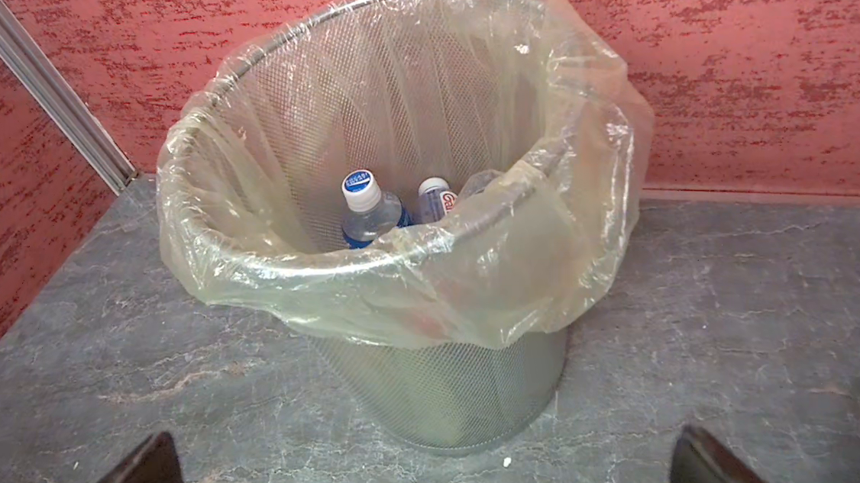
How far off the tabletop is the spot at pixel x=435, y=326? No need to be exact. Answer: About 24 centimeters.
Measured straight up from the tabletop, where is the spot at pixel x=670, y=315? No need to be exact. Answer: About 0 centimeters.
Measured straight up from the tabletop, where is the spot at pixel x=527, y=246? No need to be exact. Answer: About 27 centimeters.
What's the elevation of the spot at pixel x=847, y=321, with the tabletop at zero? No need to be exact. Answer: About 0 centimeters.
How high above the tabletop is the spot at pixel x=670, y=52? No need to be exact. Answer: About 16 centimeters.
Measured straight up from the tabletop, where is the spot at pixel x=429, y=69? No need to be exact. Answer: About 22 centimeters.
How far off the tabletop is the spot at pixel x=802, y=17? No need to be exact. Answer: About 18 centimeters.
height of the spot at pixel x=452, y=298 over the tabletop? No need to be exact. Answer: About 26 centimeters.
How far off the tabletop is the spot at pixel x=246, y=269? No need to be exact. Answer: About 28 centimeters.
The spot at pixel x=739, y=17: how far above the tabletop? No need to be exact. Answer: About 19 centimeters.
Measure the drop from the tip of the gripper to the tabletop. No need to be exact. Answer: About 36 centimeters.
